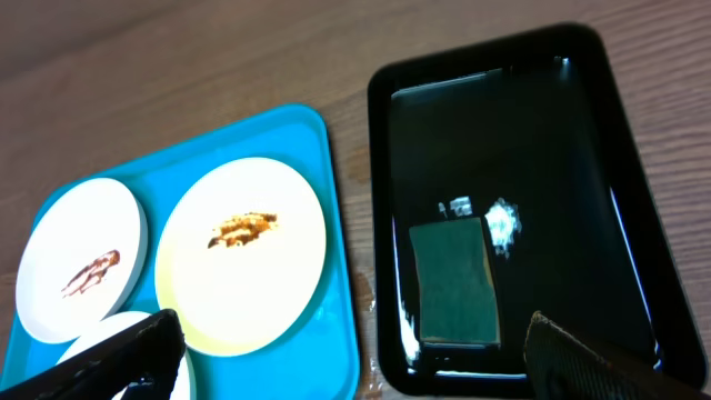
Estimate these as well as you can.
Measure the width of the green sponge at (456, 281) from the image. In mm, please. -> About 56 millimeters across.
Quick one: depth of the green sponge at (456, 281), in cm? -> Roughly 28.1 centimeters from the viewpoint.
